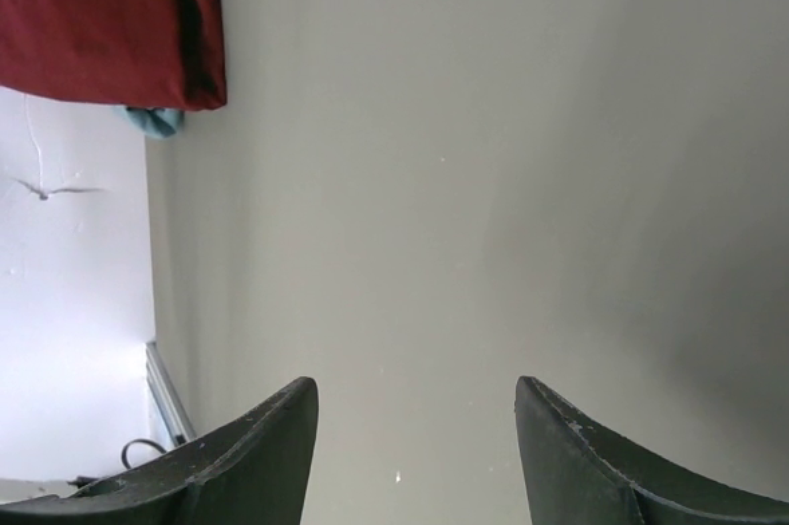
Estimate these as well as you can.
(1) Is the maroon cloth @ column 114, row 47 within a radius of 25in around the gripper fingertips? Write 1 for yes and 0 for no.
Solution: 1
